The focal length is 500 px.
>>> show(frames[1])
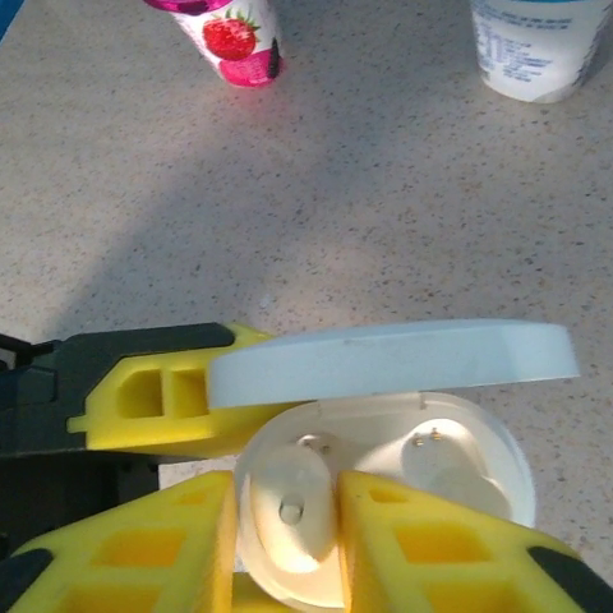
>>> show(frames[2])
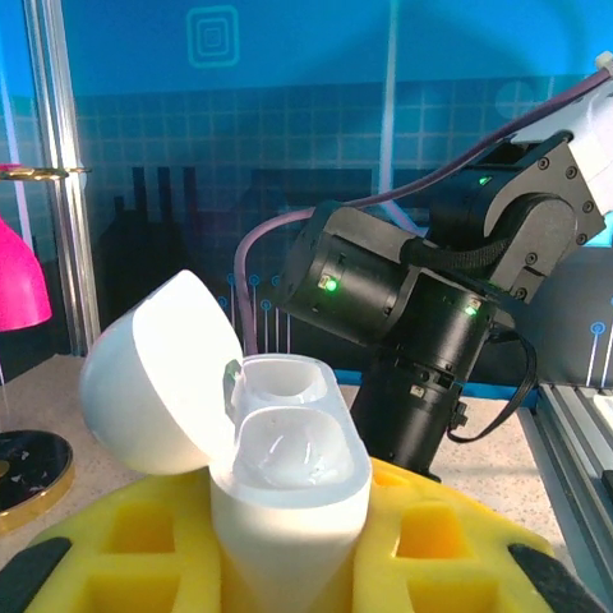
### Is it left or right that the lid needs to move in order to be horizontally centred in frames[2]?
right

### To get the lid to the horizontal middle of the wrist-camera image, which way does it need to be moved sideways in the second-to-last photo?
left

